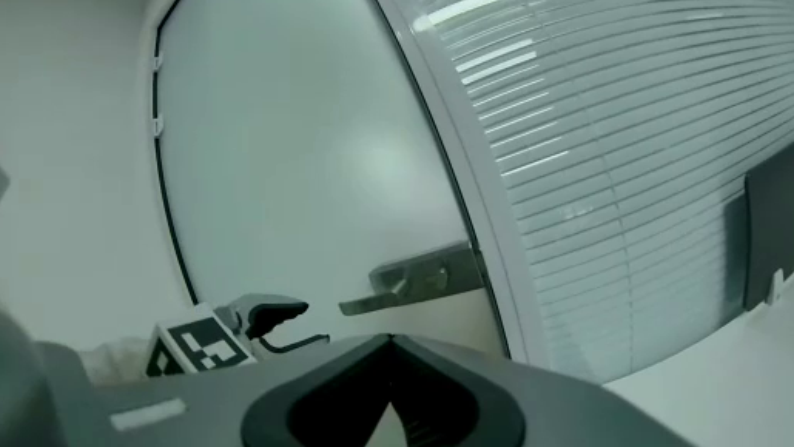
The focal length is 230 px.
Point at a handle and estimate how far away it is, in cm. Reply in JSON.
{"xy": [420, 279], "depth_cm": 33.7}
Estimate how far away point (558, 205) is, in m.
0.275
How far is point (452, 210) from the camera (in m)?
0.332
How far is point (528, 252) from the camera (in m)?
0.293
